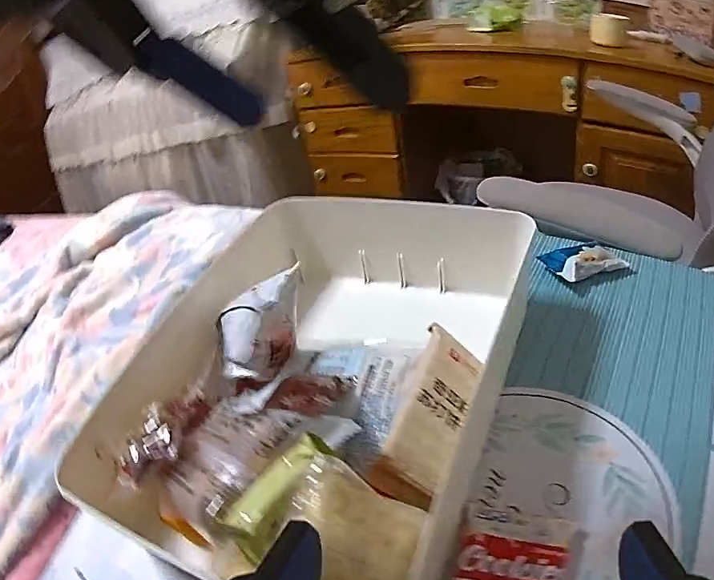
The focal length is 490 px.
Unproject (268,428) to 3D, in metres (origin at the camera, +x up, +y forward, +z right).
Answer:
(-0.072, 0.255, -0.050)

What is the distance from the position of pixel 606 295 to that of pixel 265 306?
28.7 cm

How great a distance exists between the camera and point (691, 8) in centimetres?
99.0

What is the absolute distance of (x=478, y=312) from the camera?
1.328ft

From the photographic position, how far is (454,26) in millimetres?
1350

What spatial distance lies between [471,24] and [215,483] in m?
1.369

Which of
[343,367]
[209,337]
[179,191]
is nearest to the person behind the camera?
[343,367]

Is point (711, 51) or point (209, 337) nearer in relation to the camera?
point (209, 337)

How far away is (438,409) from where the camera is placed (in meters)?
0.295

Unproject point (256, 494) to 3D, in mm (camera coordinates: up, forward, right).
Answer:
(-89, 207, -49)

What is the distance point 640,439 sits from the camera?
0.913ft

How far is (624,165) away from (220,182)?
124.8 centimetres

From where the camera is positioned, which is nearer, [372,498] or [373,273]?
[372,498]

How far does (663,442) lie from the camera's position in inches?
10.68

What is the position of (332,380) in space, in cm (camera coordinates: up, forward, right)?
(-5.7, 31.0, -1.6)

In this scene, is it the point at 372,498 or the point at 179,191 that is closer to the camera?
the point at 372,498

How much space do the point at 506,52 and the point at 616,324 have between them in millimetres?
920

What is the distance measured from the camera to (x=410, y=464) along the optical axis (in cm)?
26.4

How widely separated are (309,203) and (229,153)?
3.990 ft

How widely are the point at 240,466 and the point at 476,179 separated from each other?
1.410m

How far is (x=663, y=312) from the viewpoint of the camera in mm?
366

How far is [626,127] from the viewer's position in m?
0.995

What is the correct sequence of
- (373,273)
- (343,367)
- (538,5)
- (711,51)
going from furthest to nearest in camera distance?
(538,5) > (711,51) > (373,273) > (343,367)
